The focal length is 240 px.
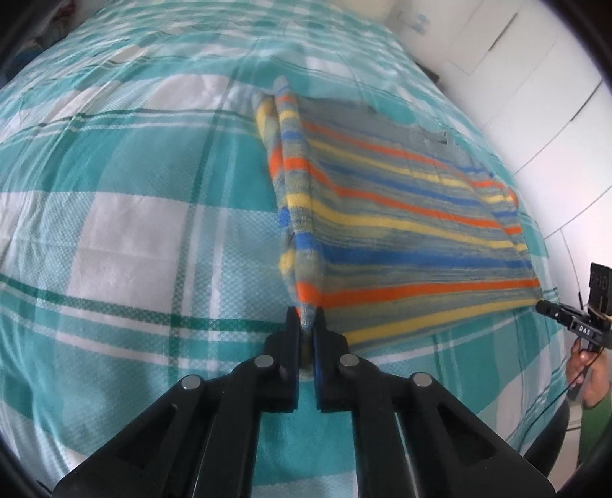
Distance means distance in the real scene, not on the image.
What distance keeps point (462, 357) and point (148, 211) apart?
0.799ft

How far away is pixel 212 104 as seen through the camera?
0.547 feet

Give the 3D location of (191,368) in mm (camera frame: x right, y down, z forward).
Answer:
(-53, 55, 93)

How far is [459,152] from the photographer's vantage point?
0.944ft

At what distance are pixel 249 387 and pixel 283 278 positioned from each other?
0.07m

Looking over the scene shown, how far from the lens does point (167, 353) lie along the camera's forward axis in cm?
9.2

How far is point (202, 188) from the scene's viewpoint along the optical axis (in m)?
0.14

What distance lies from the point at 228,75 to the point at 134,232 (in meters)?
0.20

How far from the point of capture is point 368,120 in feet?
0.74

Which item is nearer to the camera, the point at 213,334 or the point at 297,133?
the point at 213,334

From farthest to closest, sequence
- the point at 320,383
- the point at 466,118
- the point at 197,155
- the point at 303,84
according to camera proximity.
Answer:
the point at 466,118 > the point at 303,84 > the point at 197,155 > the point at 320,383

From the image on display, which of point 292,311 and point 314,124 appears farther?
point 314,124

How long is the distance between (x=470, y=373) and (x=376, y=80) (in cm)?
42.3

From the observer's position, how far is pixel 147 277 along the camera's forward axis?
0.340 feet

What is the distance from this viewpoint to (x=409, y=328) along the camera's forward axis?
0.14 m

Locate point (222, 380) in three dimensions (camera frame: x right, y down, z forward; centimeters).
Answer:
(-2.9, 4.5, 7.1)

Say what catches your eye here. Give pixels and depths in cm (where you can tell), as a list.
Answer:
- bed (115, 237): 10.3 cm
- sweater (402, 215): 17.2 cm
- green sleeve (598, 409)

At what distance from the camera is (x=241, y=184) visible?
0.14 meters
